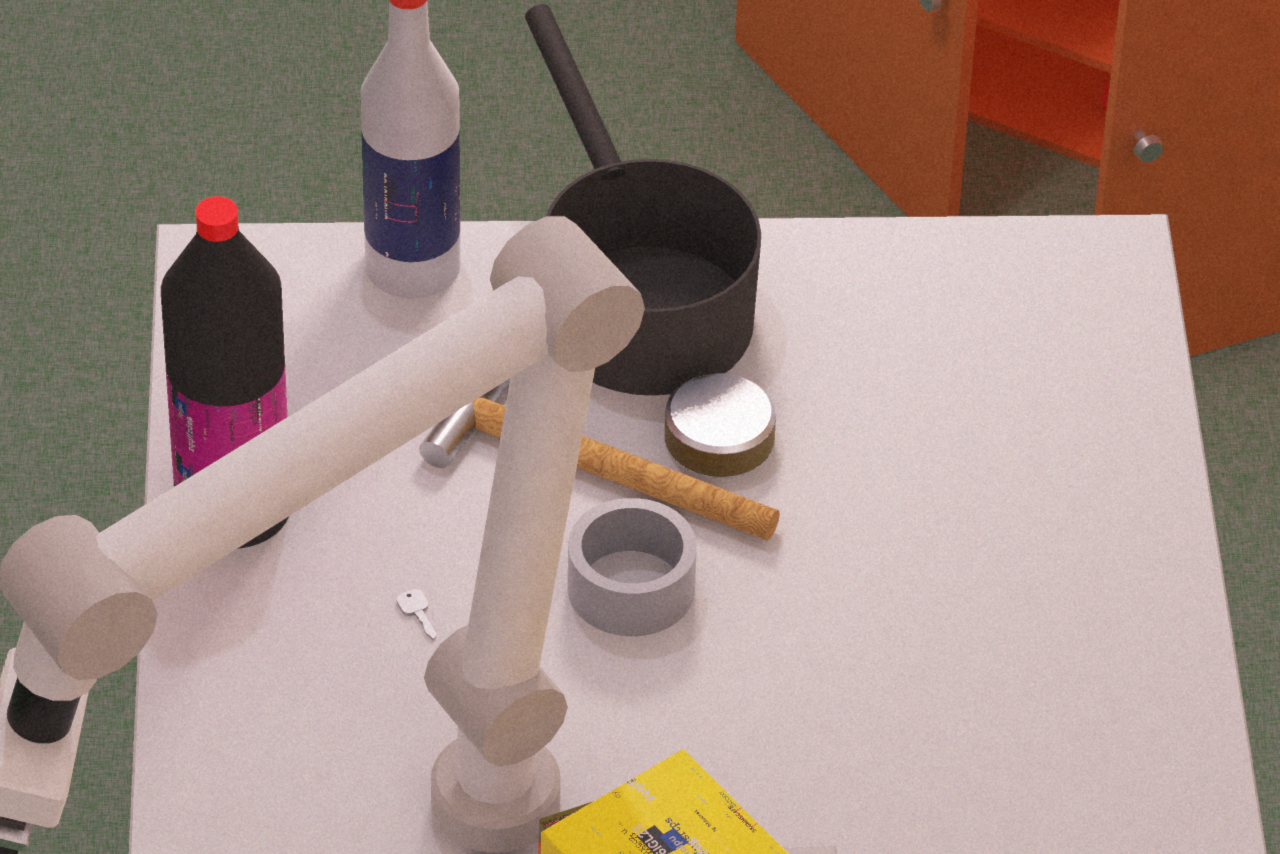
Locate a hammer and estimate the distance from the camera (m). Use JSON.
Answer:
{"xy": [608, 468], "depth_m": 3.812}

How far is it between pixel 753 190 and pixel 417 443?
1319 millimetres

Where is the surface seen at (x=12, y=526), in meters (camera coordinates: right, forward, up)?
(-0.598, 4.774, -0.095)

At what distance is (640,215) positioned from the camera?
397.8 centimetres

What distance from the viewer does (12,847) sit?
322.6cm

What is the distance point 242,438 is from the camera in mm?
3689

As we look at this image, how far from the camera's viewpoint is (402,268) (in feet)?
12.922

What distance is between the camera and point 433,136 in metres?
3.842

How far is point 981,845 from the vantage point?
141.37 inches

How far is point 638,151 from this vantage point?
515.1 centimetres

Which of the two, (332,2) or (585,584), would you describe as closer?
(585,584)

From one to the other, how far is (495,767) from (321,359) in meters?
0.502

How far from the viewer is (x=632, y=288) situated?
127.76 inches

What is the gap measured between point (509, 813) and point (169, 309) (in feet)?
1.445

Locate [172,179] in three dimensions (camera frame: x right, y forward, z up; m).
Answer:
(-0.477, 5.108, 0.253)

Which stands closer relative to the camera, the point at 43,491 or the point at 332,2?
the point at 43,491

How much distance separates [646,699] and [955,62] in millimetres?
1353

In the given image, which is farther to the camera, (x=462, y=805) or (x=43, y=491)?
(x=43, y=491)
